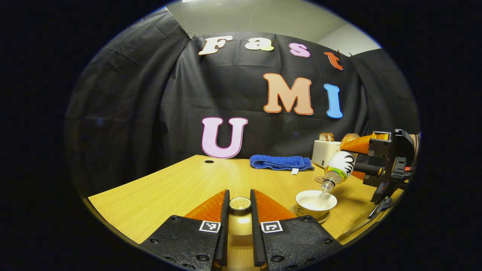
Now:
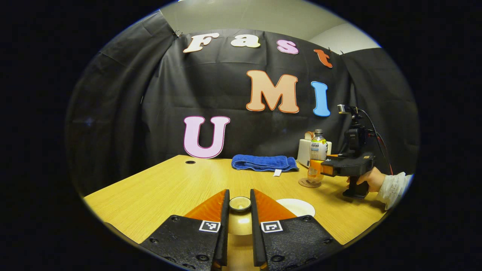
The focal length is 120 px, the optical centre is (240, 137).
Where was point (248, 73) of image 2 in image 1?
[265, 76]
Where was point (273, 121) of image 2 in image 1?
[289, 122]
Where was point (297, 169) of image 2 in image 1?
[313, 168]
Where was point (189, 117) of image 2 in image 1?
[207, 118]
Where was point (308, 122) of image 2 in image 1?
[322, 123]
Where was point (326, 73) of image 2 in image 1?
[337, 75]
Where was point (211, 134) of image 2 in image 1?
[229, 135]
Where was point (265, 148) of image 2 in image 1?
[281, 149]
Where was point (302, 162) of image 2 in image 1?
[316, 162]
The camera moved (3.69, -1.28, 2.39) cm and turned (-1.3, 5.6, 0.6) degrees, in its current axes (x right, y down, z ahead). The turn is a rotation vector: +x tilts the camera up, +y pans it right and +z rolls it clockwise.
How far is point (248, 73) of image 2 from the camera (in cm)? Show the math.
Match in image 1: (265, 76)
Lens distortion: too large to triangulate
Depth ≈ 70.2 cm
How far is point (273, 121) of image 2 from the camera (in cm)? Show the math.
Match in image 1: (289, 122)
Lens distortion: small
Without the rotation = (289, 122) rotated by (1.3, -5.6, -0.6) degrees = (276, 119)
Shift in x = 276 - 273 = 3 px, too small to triangulate
Depth ≈ 73.7 cm
